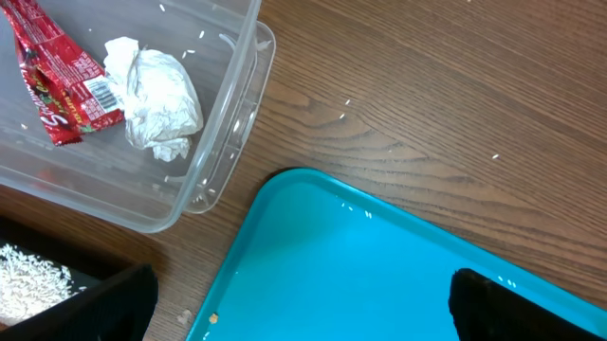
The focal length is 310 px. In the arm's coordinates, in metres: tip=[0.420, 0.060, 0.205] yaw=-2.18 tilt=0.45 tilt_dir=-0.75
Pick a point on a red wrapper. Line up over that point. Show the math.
Red wrapper: at (64, 76)
Where the gripper would land: (290, 203)
Offset right in the image ≈ -0.178 m
Offset up in the image ≈ 0.105 m
Image right, in the arm's axes = (cos(yaw), sin(yaw)) = (cos(-2.18), sin(-2.18)) = (-0.572, -0.820)
Image up, in the arm's axes = (-sin(yaw), cos(yaw)) = (0.820, -0.572)
Move = offset right × image right + offset up × image up = -0.178 × (-0.572, -0.820) + 0.105 × (0.820, -0.572) = (0.188, 0.086) m
Goal = tip + move = (0.420, 0.060) + (0.188, 0.086) = (0.608, 0.146) m
Length of the move = √(0.188² + 0.086²) = 0.207 m
Lined up to begin with (within 0.02 m)? 0.207 ≥ 0.02, so no
